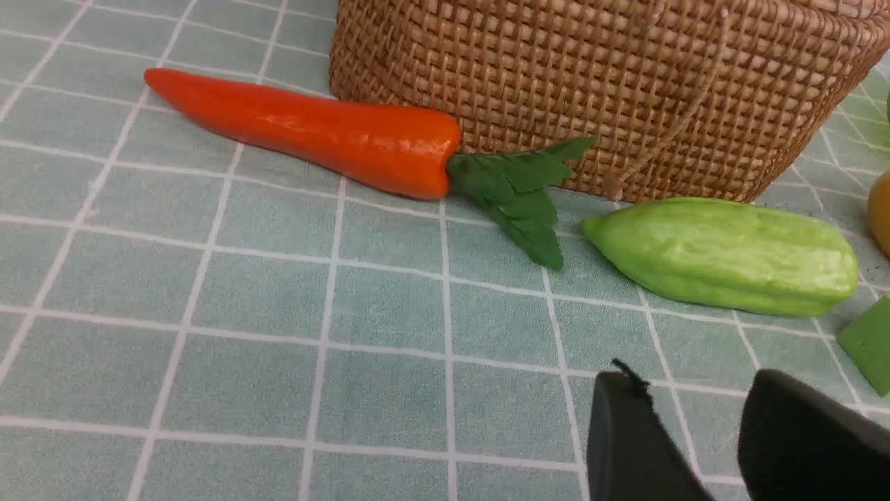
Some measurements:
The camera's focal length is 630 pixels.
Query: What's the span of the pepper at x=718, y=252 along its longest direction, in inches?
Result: approx. 5 in
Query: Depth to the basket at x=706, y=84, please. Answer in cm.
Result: approx. 26 cm
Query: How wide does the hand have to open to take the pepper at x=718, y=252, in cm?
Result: approx. 5 cm
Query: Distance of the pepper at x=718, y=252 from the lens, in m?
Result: approx. 0.27 m
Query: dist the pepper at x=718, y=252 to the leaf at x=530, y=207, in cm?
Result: approx. 8 cm
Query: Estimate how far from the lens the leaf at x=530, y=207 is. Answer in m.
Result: approx. 0.28 m
